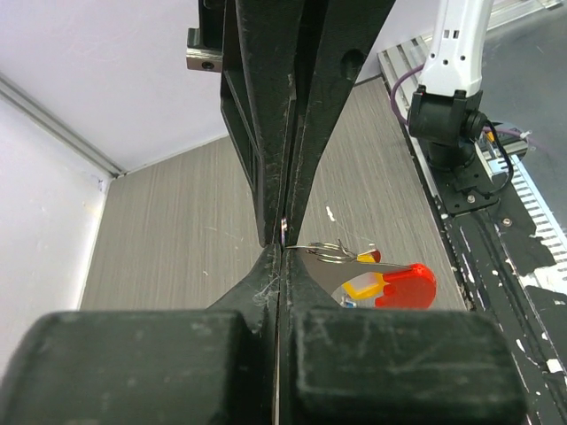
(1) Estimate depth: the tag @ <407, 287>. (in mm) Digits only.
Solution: 165
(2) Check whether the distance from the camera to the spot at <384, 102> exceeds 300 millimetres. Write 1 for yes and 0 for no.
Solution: 1
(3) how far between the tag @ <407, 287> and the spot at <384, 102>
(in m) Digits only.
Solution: 0.558
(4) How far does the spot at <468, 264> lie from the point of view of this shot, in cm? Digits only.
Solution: 45.4
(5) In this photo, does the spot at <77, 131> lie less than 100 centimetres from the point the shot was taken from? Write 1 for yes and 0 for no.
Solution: 1
